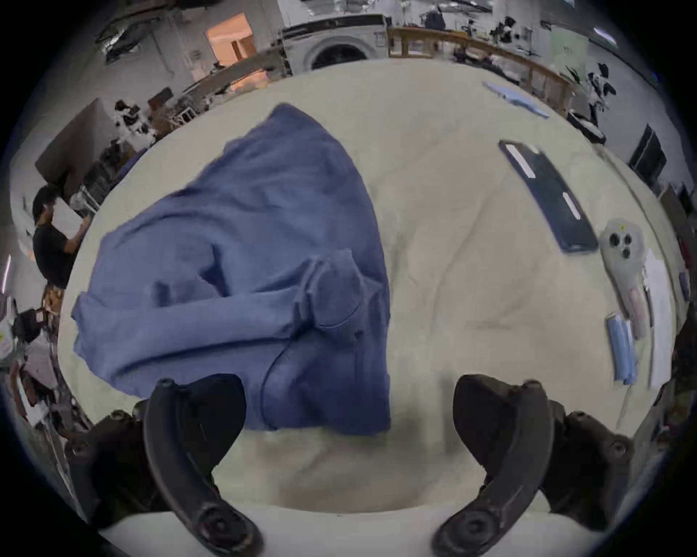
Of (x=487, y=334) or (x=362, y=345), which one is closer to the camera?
(x=487, y=334)

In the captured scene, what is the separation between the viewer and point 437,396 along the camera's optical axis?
102 millimetres

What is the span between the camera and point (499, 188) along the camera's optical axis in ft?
0.501

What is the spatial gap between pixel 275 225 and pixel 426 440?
0.673 ft

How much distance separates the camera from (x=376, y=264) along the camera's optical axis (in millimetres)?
141

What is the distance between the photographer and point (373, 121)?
22.6 centimetres

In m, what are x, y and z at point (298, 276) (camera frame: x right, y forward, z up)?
(-0.047, 0.188, 0.002)

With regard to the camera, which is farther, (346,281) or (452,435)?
(346,281)

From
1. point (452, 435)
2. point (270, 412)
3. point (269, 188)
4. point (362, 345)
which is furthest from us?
point (269, 188)

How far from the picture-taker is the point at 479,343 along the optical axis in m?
0.109

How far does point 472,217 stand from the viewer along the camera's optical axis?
0.145m

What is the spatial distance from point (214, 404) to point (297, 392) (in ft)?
0.226

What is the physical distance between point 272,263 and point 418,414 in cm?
18.4

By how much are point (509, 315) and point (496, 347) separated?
0.081ft

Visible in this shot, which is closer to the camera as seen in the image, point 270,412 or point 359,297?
point 270,412

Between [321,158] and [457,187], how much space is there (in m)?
0.142

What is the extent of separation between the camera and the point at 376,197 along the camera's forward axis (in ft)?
0.548

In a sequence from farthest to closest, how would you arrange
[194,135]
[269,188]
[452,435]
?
[194,135]
[269,188]
[452,435]

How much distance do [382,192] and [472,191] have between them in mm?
84

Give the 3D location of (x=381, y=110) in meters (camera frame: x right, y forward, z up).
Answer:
(0.050, 0.240, 0.254)

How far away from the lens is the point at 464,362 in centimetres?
10.7

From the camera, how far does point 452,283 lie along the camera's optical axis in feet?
0.420

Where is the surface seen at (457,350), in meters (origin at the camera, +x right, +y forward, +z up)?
(0.067, 0.110, -0.044)
